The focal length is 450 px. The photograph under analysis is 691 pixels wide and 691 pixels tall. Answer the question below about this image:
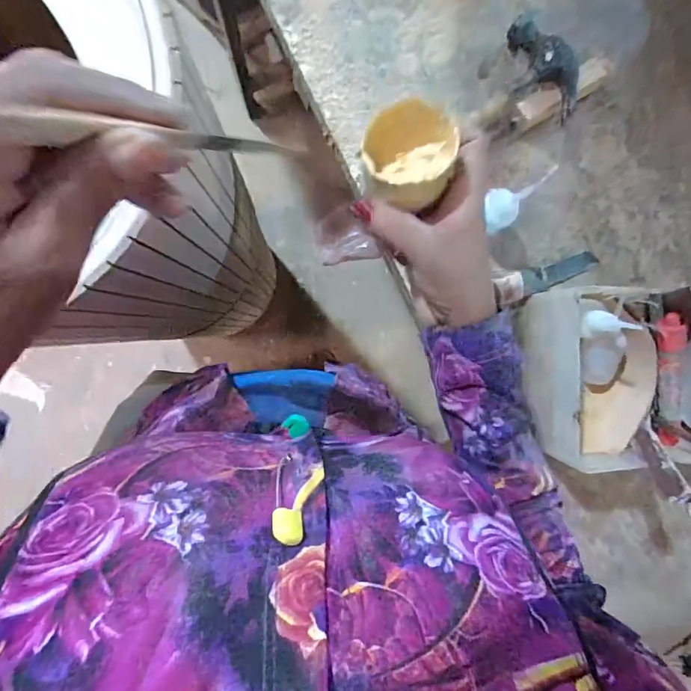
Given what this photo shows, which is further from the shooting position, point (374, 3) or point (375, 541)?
point (374, 3)

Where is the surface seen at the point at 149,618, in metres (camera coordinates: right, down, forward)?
(-0.065, 0.091, 0.152)

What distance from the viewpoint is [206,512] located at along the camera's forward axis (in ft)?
0.611

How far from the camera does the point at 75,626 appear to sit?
0.491ft

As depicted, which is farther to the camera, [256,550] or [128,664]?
[256,550]

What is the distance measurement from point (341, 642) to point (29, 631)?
0.336ft

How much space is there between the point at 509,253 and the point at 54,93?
0.401 m

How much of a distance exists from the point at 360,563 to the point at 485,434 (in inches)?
5.87

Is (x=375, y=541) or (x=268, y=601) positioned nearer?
(x=268, y=601)

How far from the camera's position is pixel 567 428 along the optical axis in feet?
1.258

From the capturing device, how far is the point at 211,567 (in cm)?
16.9

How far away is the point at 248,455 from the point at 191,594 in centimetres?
7.2

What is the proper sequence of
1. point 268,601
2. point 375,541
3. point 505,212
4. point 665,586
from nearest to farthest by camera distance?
point 268,601 < point 375,541 < point 505,212 < point 665,586

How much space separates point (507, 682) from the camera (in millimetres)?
160

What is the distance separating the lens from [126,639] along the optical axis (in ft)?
0.481

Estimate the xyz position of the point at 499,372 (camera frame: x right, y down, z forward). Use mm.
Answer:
(99, 18, 293)

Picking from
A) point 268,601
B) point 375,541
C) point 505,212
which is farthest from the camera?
point 505,212

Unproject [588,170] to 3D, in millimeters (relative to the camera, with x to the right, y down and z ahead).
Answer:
(237, -171, 445)

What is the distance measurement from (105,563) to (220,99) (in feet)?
4.022

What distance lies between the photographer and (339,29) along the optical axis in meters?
0.419

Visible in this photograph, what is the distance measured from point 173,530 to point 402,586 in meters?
0.092

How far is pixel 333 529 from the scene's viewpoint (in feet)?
0.641

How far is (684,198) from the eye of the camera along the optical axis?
455mm
